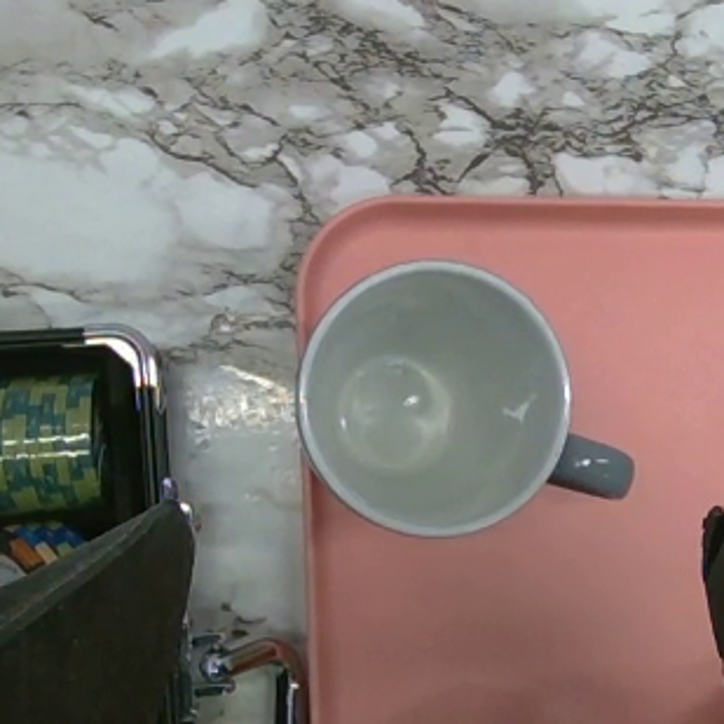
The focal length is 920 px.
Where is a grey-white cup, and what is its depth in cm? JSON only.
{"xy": [434, 387], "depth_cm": 30.9}
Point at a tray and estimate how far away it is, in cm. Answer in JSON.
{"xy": [511, 664], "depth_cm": 31.6}
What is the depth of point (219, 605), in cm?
30.0
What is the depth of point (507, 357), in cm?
25.7
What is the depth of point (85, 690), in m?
0.11
